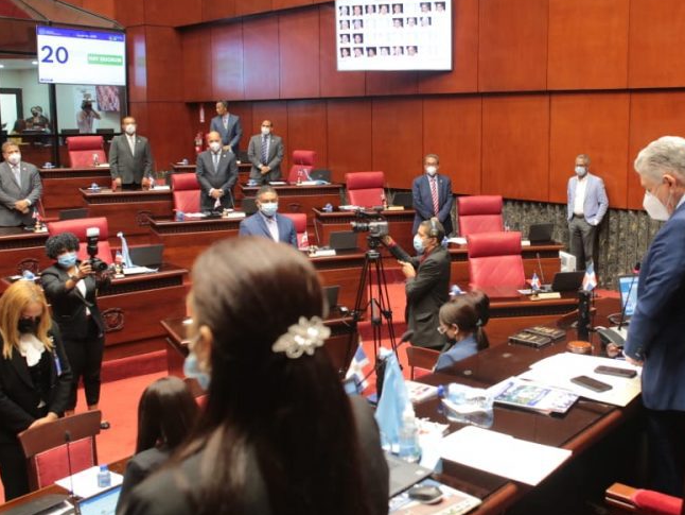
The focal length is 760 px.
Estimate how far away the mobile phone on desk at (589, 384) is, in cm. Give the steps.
Opposite edges: (574, 377), (610, 390)
Physical span ~ 14.5 cm
Span in the image = sqrt((610 - 574)**2 + (390 - 377)**2) = 38 px
Depth = focal length * physical span / span in the image = 760 * 14.5 / 38 = 290.0 cm
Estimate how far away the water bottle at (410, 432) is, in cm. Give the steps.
Opposite edges: (408, 403), (410, 461)
Physical span ~ 16.9 cm
Span in the image = sqrt((410 - 408)**2 + (461 - 403)**2) = 58 px
Depth = focal length * physical span / span in the image = 760 * 16.9 / 58 = 221.4 cm
